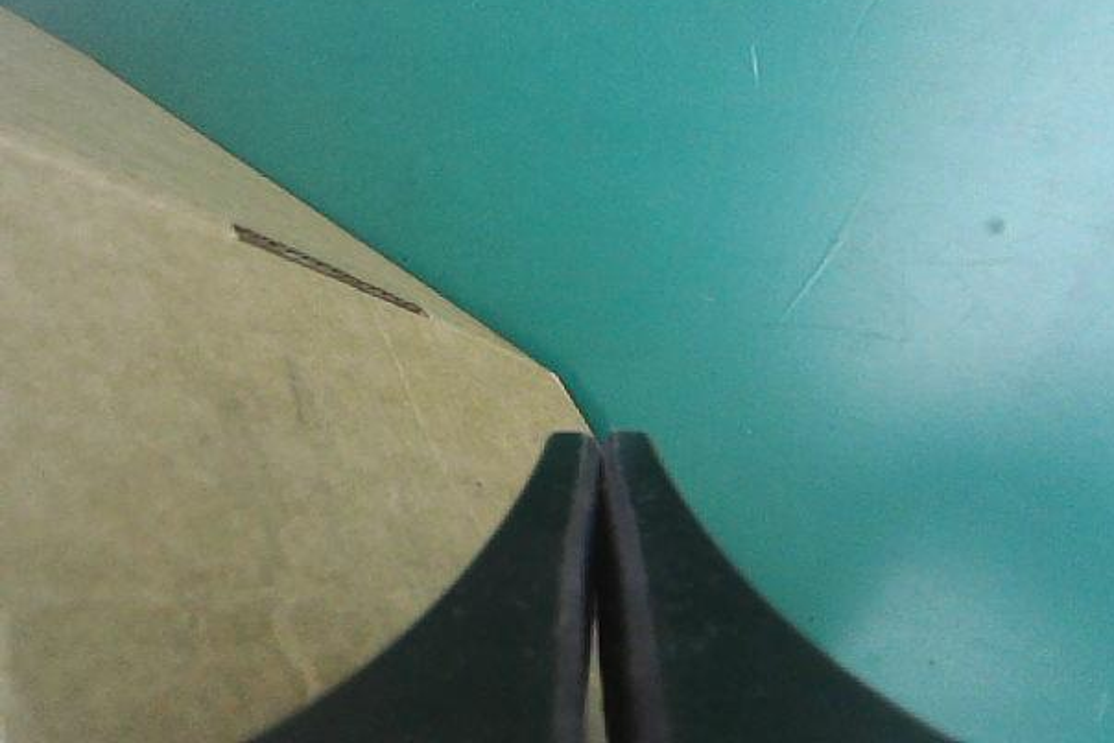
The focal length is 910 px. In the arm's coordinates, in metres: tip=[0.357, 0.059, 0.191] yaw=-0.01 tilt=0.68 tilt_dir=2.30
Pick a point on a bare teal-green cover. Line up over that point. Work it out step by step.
Bare teal-green cover: pixel (884, 135)
Going straight down, the gripper lands at: (821, 443)
Gap right in the image ≈ 0.016 m
Gap up in the image ≈ 0.077 m
Image right, in the arm's axes = (cos(yaw), sin(yaw)) = (cos(-0.01), sin(-0.01)) = (1.000, -0.010)
Image up, in the arm's axes = (-sin(yaw), cos(yaw)) = (0.010, 1.000)
Move = gap right · image right + gap up · image up = 0.016 · (1.000, -0.010) + 0.077 · (0.010, 1.000) = (0.017, 0.077) m
Goal = tip + move = (0.357, 0.059) + (0.017, 0.077) = (0.374, 0.136) m
Distance to move = √(0.017² + 0.077²) = 0.079 m
Lined up before moving (within 0.02 m)? 0.079 ≥ 0.02, so no
